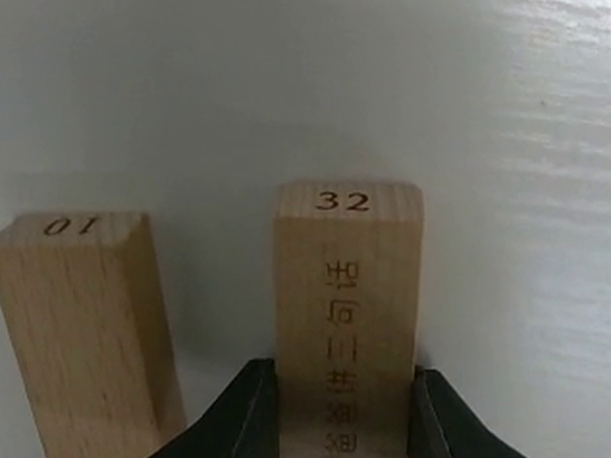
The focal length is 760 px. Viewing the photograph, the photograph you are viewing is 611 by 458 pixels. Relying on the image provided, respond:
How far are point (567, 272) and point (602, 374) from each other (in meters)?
0.024

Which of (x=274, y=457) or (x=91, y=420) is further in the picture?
(x=91, y=420)

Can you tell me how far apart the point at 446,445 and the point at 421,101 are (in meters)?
0.056

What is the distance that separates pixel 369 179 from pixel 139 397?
0.188 feet

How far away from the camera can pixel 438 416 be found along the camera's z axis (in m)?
0.108

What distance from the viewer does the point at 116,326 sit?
13.3cm

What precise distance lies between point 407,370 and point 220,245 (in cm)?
4.0

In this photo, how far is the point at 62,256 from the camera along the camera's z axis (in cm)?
12.9

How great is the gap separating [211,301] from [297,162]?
3.3cm

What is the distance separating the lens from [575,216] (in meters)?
0.129

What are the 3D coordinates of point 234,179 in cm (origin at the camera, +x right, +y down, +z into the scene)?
(-1.2, -0.8, 13.4)

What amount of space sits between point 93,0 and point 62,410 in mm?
73

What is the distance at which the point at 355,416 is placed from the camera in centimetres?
13.3

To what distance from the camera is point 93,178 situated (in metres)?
0.136

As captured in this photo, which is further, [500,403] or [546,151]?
[500,403]

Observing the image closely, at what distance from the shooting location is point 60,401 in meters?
0.141

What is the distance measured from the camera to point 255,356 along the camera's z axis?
148 mm

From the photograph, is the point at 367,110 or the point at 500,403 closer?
the point at 367,110

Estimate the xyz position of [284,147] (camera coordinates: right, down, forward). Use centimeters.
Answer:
(-0.3, -1.4, 13.0)

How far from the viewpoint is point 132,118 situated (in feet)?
0.430

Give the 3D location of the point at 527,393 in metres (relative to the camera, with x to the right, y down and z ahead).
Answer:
(0.043, 0.032, 0.144)
